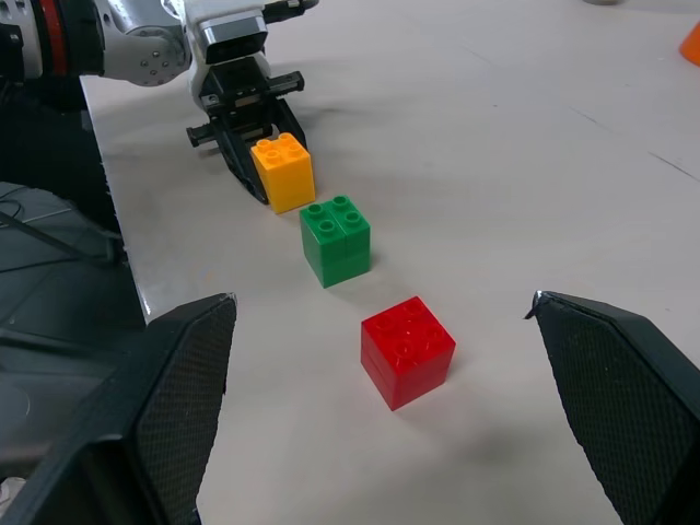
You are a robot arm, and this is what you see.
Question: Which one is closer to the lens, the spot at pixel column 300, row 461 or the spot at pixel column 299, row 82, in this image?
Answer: The spot at pixel column 300, row 461.

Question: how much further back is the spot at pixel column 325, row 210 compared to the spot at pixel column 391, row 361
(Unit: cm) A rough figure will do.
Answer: Roughly 6 centimetres.

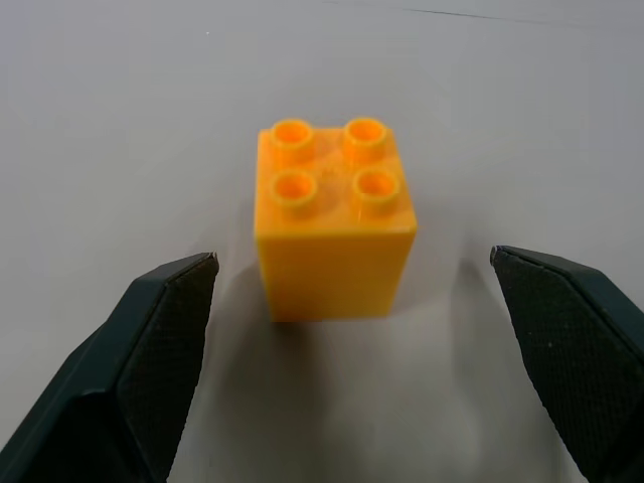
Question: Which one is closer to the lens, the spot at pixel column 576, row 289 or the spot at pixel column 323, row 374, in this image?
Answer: The spot at pixel column 576, row 289.

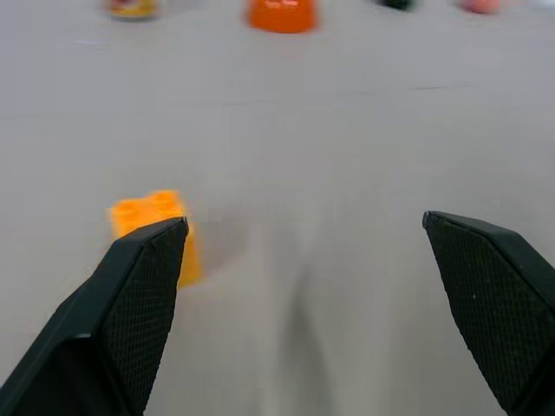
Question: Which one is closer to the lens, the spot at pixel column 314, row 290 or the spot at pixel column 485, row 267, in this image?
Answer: The spot at pixel column 485, row 267.

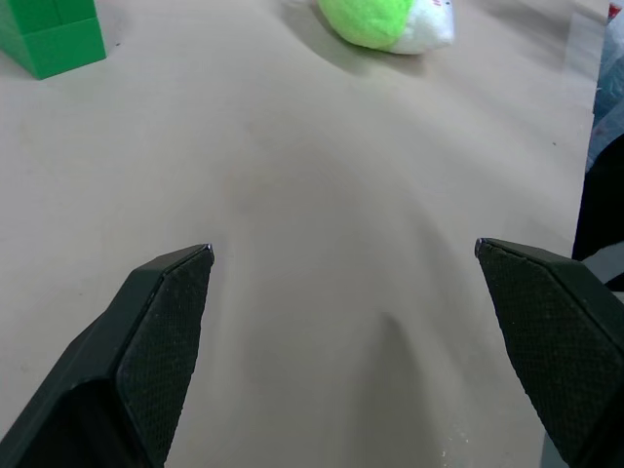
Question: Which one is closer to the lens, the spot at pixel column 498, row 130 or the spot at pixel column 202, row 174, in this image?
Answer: The spot at pixel column 202, row 174.

